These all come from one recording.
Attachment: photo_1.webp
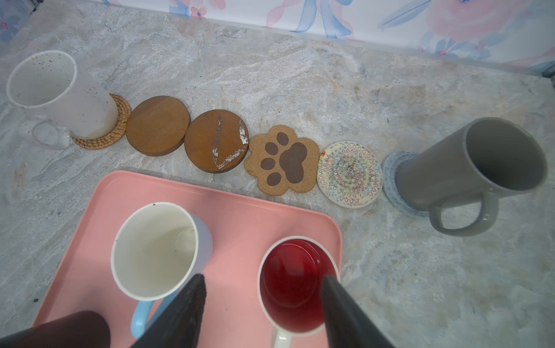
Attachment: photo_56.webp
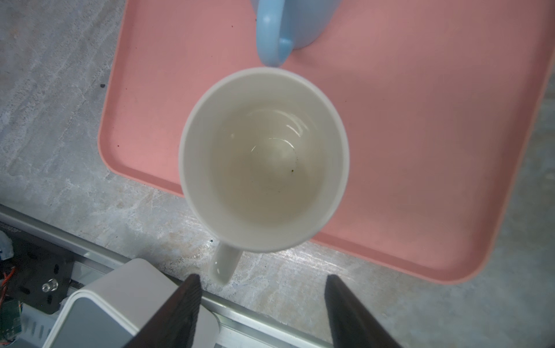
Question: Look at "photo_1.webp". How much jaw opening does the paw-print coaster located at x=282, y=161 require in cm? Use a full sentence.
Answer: Side to side, the width of the paw-print coaster located at x=282, y=161 is about 11.9 cm.

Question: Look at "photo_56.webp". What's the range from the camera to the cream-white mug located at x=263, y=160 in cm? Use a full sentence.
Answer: The camera sees the cream-white mug located at x=263, y=160 at a depth of 19.3 cm.

